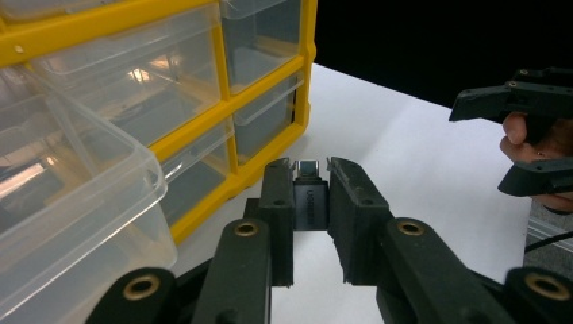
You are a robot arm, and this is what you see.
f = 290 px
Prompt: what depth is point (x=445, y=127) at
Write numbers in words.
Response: Eighteen inches.

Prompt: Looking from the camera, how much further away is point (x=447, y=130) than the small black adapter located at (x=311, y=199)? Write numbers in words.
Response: Fourteen inches.

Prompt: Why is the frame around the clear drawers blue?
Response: The frame is yellow, not blue.

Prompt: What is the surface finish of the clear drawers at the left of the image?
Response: The drawers have a smooth, see-through surface with bright reflections.

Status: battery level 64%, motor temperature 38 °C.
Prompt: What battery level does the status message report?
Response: The reported battery level is 64%.

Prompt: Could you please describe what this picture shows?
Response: A black gripper holds a small dark object with a metallic tip above a white surface, beside a yellow-framed unit of clear drawers, while a hand and another black device appear at the right.

